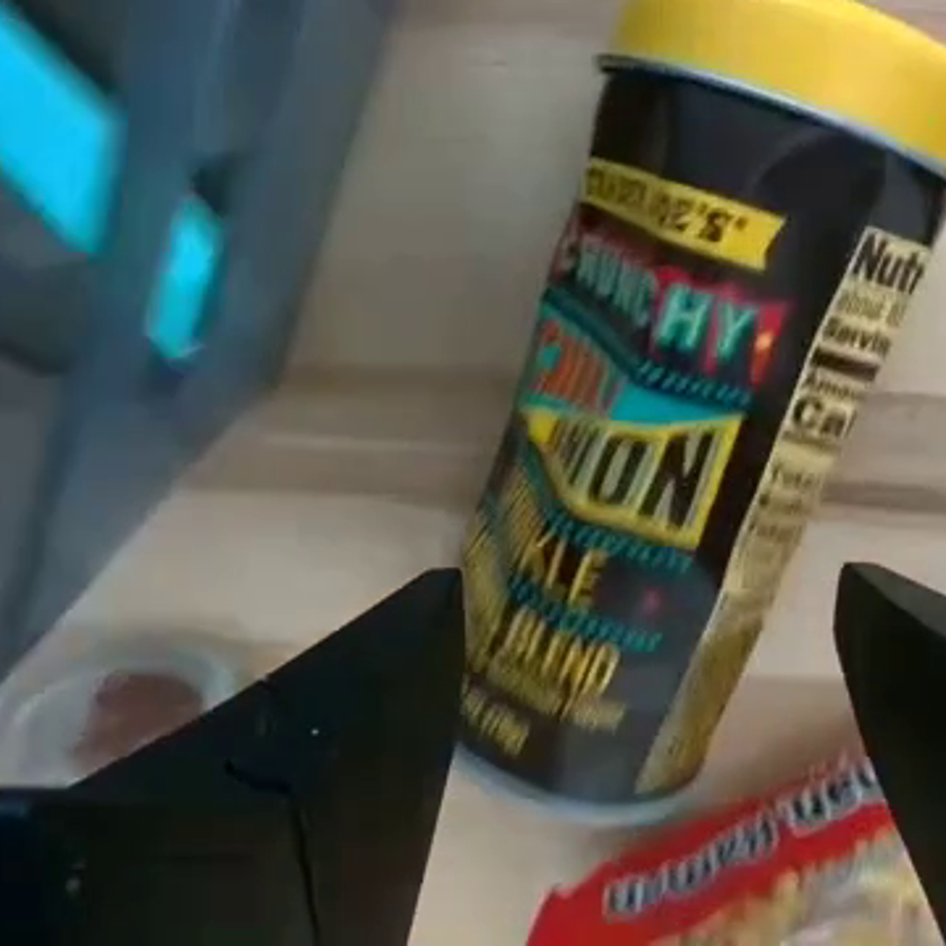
Measure the sideways offset of the red snack bag near <781, 871> from the jaws. Measure in cm.
=> right by 2.4 cm
Measure the sideways offset of the yellow lid from the jaws. Measure in cm.
=> right by 1.5 cm
Along the gripper's forward direction, how far do the fingertips have left to the red snack bag near <781, 871>, in cm?
=> 2.1 cm
Estimate the distance from the camera to the yellow lid. Measure in cm.
=> 9.4 cm
